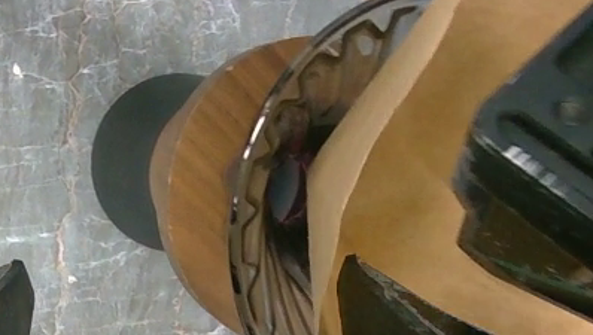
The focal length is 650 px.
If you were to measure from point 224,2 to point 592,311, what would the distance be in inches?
10.02

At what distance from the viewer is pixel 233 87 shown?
0.192 meters

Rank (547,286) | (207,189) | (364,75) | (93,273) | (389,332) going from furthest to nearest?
(93,273) > (207,189) > (364,75) > (547,286) > (389,332)

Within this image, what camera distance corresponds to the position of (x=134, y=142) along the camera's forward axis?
30.1 cm

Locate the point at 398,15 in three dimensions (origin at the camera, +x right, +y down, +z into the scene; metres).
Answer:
(0.022, -0.034, 0.152)

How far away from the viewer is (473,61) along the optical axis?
0.143 meters

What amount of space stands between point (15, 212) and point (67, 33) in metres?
0.090

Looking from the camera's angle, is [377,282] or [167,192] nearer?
[377,282]

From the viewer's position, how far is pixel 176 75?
1.057ft

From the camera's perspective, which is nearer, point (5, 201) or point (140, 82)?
point (5, 201)

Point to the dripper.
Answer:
(274, 276)

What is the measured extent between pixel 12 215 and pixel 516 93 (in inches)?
10.32

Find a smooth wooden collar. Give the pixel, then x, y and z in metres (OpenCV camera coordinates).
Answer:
(203,201), at (-0.028, 0.010, 0.189)

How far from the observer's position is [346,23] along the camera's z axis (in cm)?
14.5

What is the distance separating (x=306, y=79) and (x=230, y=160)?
0.164 feet

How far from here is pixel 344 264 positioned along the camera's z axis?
14.9cm

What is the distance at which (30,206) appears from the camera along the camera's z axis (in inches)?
11.69

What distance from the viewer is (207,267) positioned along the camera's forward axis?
19.2 centimetres

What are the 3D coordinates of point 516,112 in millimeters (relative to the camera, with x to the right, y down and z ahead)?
(28, -7, 91)
